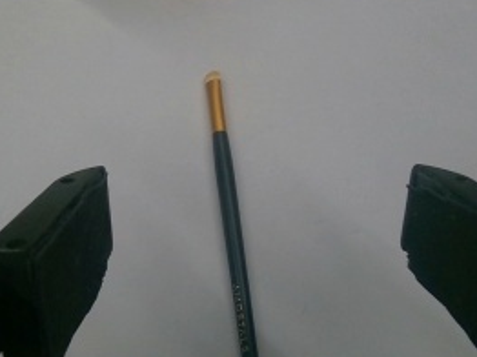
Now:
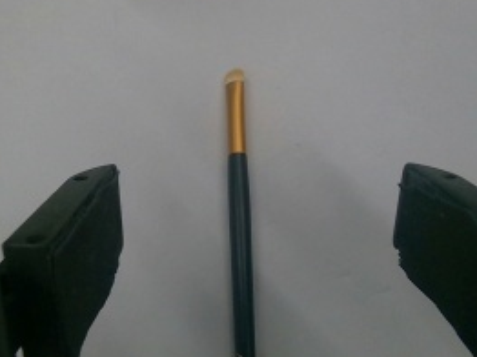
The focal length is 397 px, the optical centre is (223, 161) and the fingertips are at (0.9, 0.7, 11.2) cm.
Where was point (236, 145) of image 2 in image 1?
[217, 126]
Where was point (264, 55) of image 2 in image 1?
[237, 61]
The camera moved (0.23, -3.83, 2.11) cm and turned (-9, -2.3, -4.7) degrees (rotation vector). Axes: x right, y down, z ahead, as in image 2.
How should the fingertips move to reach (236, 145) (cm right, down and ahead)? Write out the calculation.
In image 1: (217, 126)
Lens distortion: small
With the camera's turn undone = (217, 126) rotated by (9, 2.3, 4.7) degrees = (239, 62)
Shift in y = 62 - 145 = -83 px
Pixels from centre = 62 - 161 = -99 px
Depth = (focal length * move down - pixels from centre * move ahead) / shift = (397 * (-3.83) - (-99) * 2.11) / (-83) = (-1520.51 - (-208.89)) / (-83) = -1311.62 / (-83) = 15.8 cm
Right of the camera = (x - centre x) * depth / focal length = (236 - 223) * 15.8 / 397 = 0.5 cm
Down from the camera = (y - centre y) * depth / focal length = (145 - 161) * 15.8 / 397 = -0.6 cm
Offset = (right, down, depth) - fingertips = (0.5, -0.6, 15.8) - (0.9, 0.7, 11.2) = (-0.4, -1.3, 4.6) cm
Would the fingertips close on that exact spot? no
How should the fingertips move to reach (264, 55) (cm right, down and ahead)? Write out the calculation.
In image 1: (237, 61)
Lens distortion: small
With the camera's turn undone = (237, 61) rotated by (9, 2.3, 4.7) degrees = (265, -7)
Shift in y = -7 - 55 = -62 px
Pixels from centre = -7 - 161 = -168 px
Depth = (focal length * move down - pixels from centre * move ahead) / shift = (397 * (-3.83) - (-168) * 2.11) / (-62) = (-1520.51 - (-354.48)) / (-62) = -1166.03 / (-62) = 18.8 cm
Right of the camera = (x - centre x) * depth / focal length = (264 - 223) * 18.8 / 397 = 1.9 cm
Down from the camera = (y - centre y) * depth / focal length = (55 - 161) * 18.8 / 397 = -5.0 cm
Offset = (right, down, depth) - fingertips = (1.9, -5.0, 18.8) - (0.9, 0.7, 11.2) = (1.0, -5.7, 7.6) cm
Would the fingertips close on that exact spot? no
